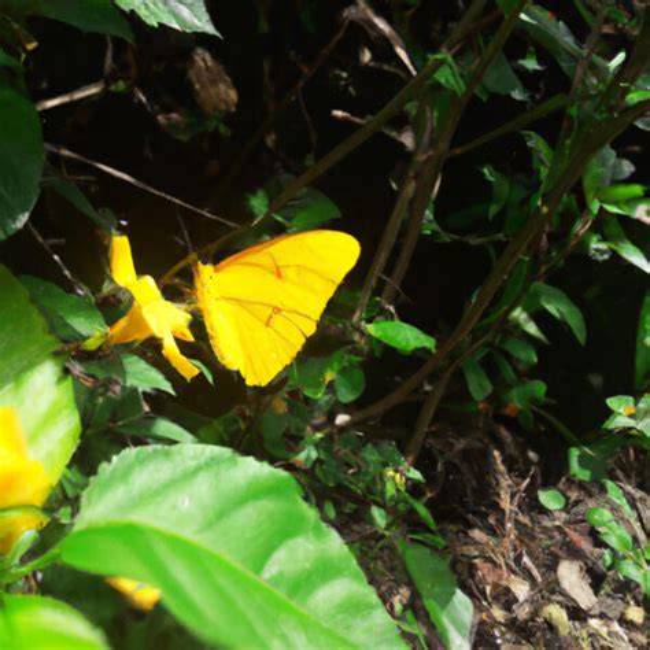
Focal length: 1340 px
> Compute the norm of the vector from the butterfly wing at (272, 298) to the yellow flower at (148, 311). [millimetres] Number only.
65
> Depth reading at the large green leaf at (558, 307) (millimetres)? Number only.
571
> Given pixel (41, 386) and the butterfly wing at (272, 298), return the one farther from the camera.
butterfly wing at (272, 298)
> Quick one: depth of the yellow flower at (148, 311) (millimetres)? Number only.
338
> Is the distance from the camera to pixel (509, 451) smaller than the distance from the camera to the green leaf at (65, 310)?
No.
> In this picture, how far from the camera is pixel (591, 551) (millimetres)? Number only.
583
> Estimate the camera's range to pixel (147, 508). [millimetres] Number only.
287
> Estimate, in the real 3D scene, the distance from the green leaf at (65, 310) to the large green leaf at (558, 307). [millimetres] Number only.
273
